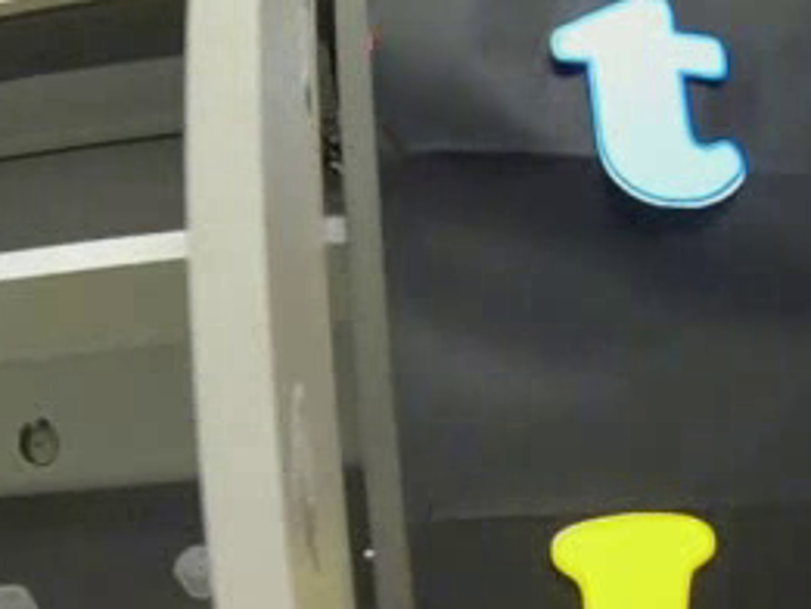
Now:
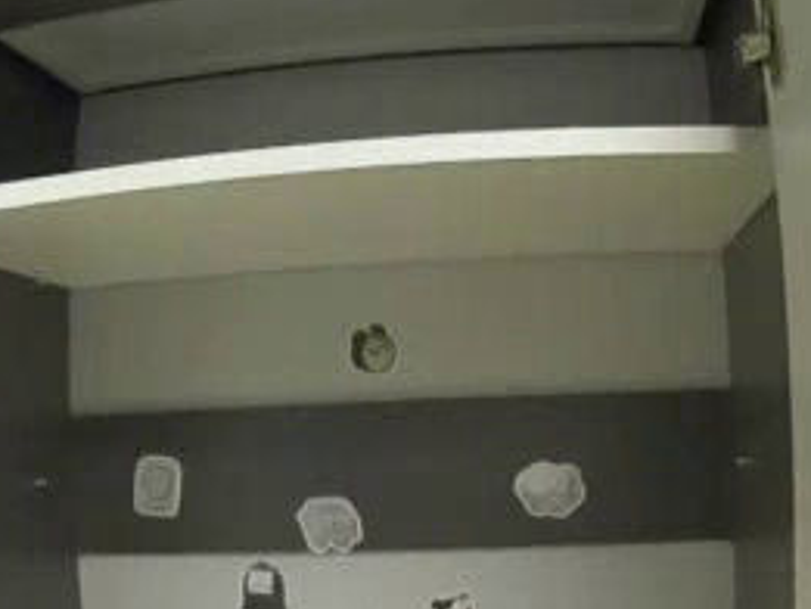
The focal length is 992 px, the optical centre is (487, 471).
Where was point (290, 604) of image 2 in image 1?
out of view
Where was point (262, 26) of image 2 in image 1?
out of view
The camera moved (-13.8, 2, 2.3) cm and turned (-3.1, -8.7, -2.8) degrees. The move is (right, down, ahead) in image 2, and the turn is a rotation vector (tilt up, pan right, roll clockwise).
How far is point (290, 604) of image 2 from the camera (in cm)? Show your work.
In image 1: out of view, so can't triangulate
Depth: about 69.6 cm
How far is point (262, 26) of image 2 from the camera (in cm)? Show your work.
In image 1: out of view, so can't triangulate
Depth: about 56.2 cm
